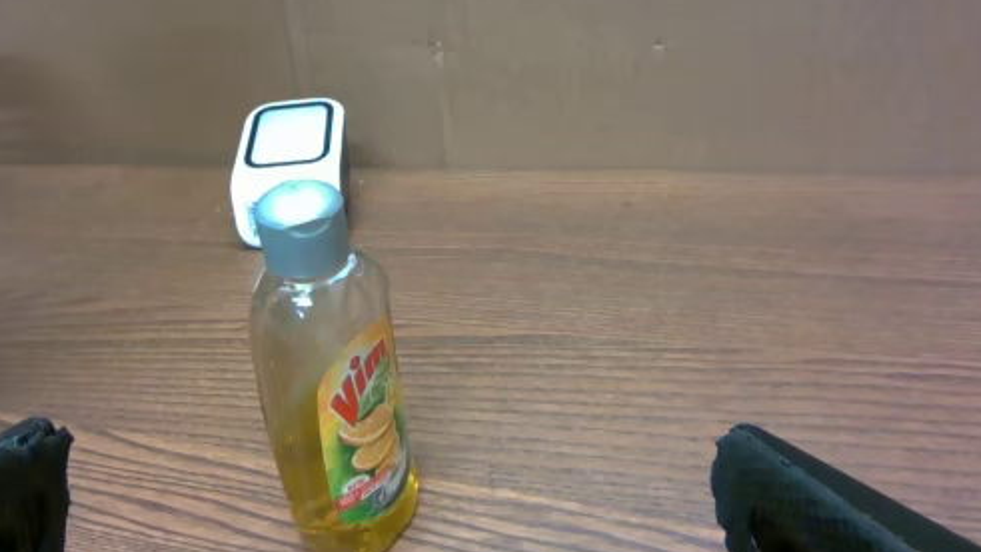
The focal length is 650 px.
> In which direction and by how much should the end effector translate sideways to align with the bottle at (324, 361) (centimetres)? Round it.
3 to the left
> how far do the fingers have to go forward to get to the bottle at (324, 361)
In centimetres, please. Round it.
11
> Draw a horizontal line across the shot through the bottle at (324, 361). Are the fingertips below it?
yes
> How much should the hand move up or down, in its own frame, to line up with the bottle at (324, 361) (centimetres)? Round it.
7 down
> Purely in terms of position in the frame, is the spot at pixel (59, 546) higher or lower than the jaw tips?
lower
